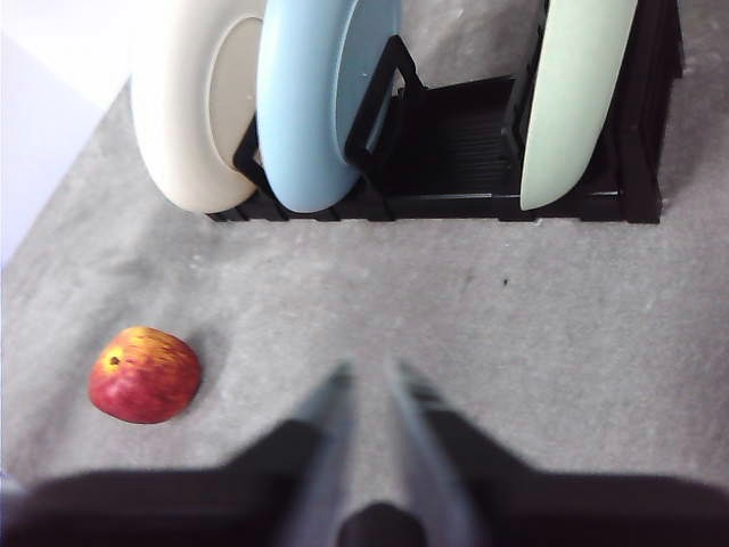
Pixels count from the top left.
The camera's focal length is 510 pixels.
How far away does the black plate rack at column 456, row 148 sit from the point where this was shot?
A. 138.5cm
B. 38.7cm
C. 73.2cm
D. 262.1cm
B
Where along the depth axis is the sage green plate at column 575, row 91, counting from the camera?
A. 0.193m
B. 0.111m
A
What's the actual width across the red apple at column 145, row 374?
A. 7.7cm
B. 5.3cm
A
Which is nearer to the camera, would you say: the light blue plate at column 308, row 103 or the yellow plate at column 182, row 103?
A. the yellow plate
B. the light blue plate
B
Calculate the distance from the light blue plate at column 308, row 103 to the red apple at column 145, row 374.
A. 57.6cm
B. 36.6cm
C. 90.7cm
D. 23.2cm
D
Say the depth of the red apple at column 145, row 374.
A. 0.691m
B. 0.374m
B
